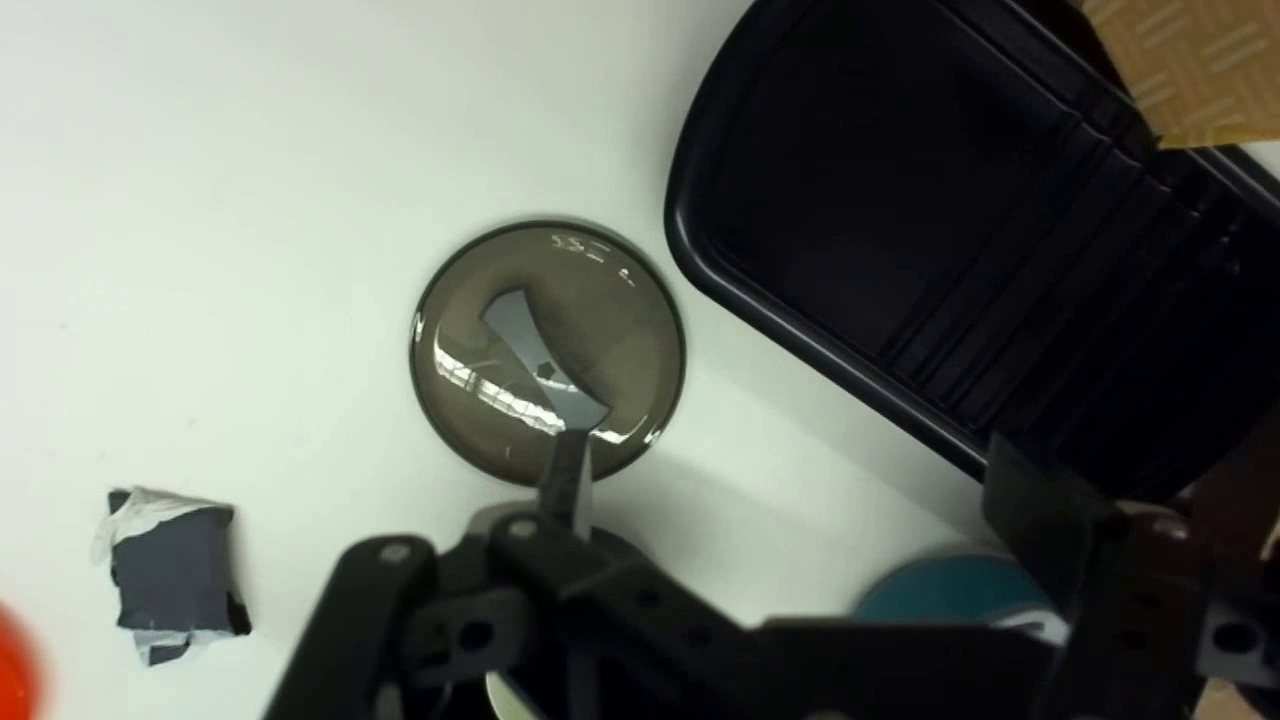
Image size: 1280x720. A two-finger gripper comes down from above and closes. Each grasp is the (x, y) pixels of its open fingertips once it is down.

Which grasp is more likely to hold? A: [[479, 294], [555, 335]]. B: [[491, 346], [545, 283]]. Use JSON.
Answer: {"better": "B", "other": "finger_hits_object"}

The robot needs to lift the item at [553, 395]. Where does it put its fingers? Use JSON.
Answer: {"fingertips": [[490, 384], [592, 321]]}

